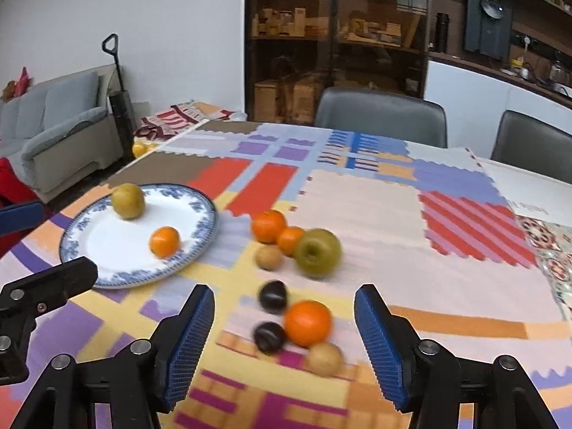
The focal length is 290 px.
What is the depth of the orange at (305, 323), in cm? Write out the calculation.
Actual size ≈ 3.8 cm
Edges: (285, 331), (331, 314)
Size in the image = √((331 − 285)² + (331 − 314)²) = 49 px
Depth = focal length × actual size ÷ size in the image = 290 × 3.8 ÷ 49 = 22.5 cm
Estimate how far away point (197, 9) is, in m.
1.43
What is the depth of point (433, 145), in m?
0.71
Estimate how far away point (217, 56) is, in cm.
158.3
